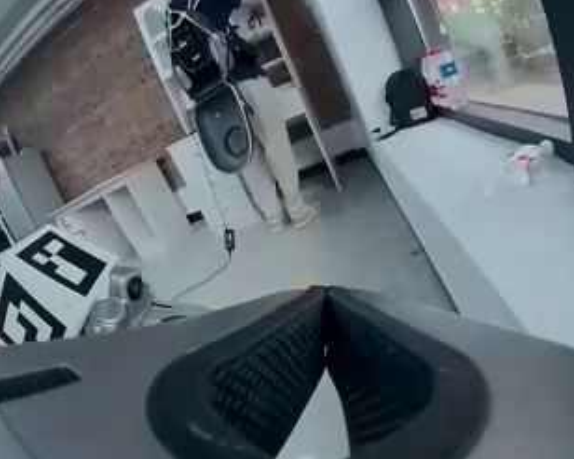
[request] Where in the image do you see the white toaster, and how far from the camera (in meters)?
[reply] This image doesn't seem to have a white toaster in it.
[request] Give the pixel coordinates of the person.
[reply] x=265, y=114
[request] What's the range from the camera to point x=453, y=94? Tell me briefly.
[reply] The photo places point x=453, y=94 at a depth of 0.81 m.
